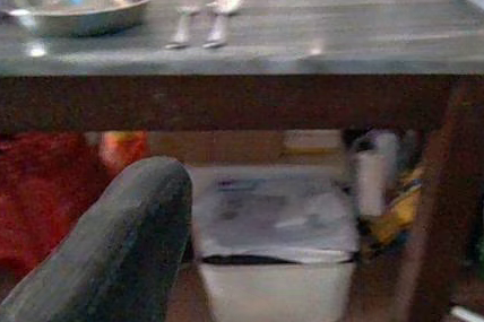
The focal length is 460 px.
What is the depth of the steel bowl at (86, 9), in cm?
47.0
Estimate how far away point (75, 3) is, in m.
0.54
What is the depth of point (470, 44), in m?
0.48
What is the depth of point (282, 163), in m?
1.06
